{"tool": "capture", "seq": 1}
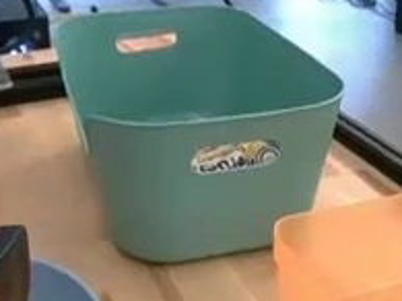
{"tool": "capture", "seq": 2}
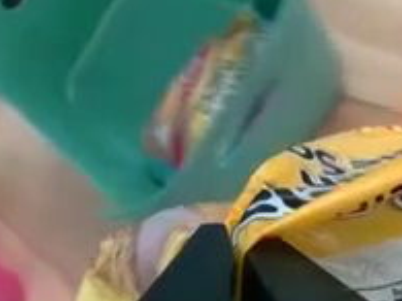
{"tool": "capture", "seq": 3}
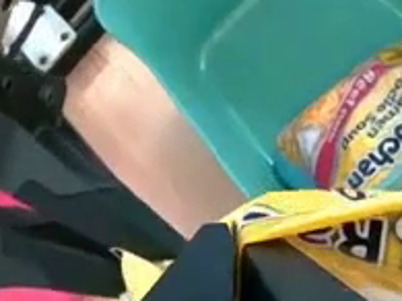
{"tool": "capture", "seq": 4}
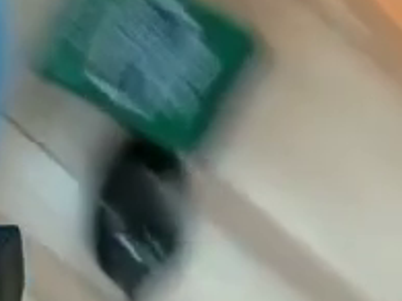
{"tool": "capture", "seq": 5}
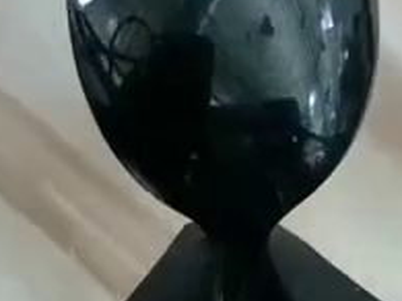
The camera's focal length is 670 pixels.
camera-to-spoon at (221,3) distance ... 89 millimeters
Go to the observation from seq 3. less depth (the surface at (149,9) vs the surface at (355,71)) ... the surface at (355,71)
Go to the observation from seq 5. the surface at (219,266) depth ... 90 millimeters
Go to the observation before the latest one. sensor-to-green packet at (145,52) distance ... 267 millimeters
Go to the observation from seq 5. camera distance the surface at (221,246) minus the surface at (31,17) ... -84 millimeters
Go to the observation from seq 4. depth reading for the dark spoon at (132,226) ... 293 millimeters
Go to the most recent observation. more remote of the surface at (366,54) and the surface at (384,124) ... the surface at (384,124)
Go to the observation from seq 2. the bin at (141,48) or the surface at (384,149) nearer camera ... the surface at (384,149)
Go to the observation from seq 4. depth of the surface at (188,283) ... 309 millimeters
